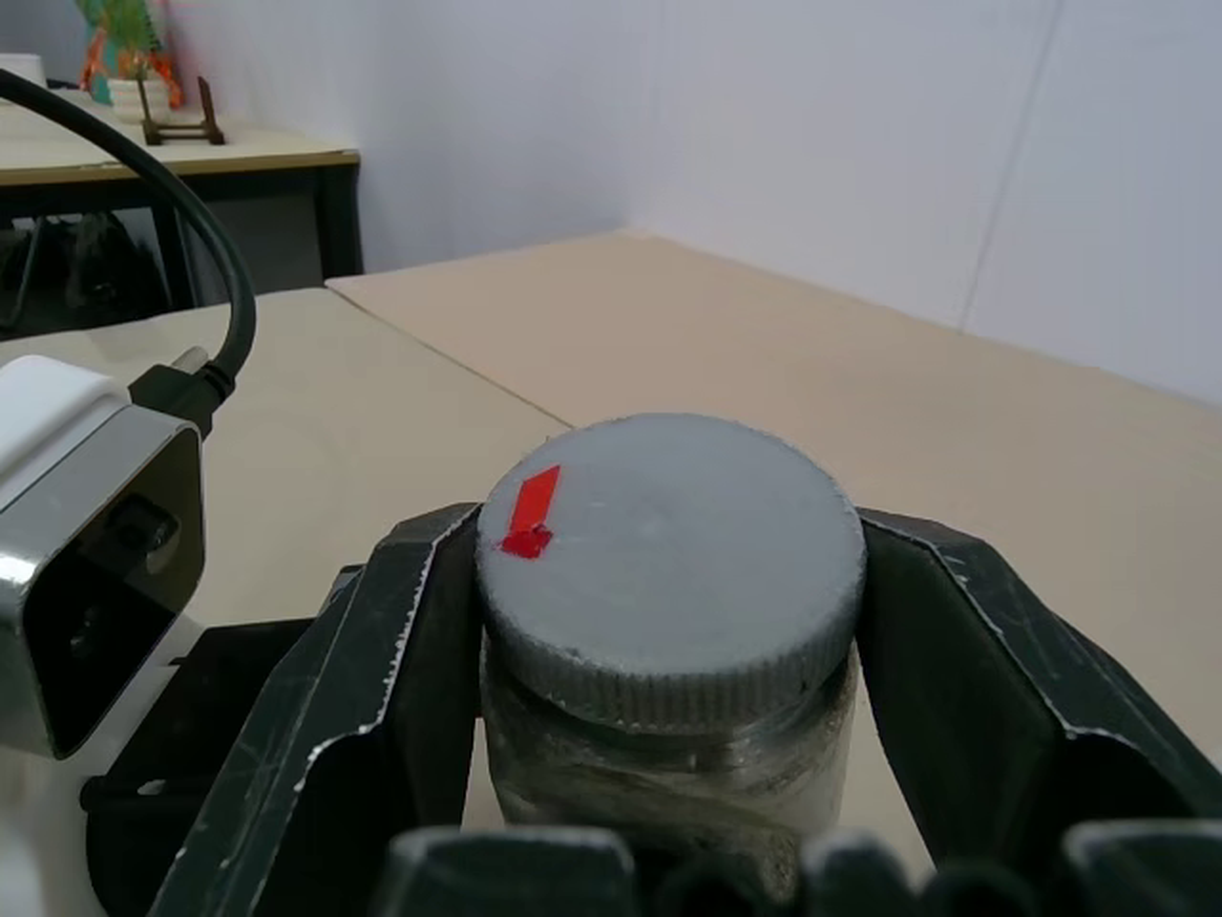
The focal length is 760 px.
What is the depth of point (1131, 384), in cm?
56.0
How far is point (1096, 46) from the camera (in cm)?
51.2
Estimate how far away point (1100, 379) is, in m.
0.56
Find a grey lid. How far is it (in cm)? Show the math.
Pixel: (690, 597)
Opposite edges: (480, 574), (863, 574)
Size in pixels = 863 − 480 = 383 px
True size ≈ 4.2 cm
Distance = focal length × true size / size in pixels = 760 × 4.2 / 383 = 8.3 cm
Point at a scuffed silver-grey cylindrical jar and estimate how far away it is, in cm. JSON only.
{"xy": [673, 562], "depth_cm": 8.5}
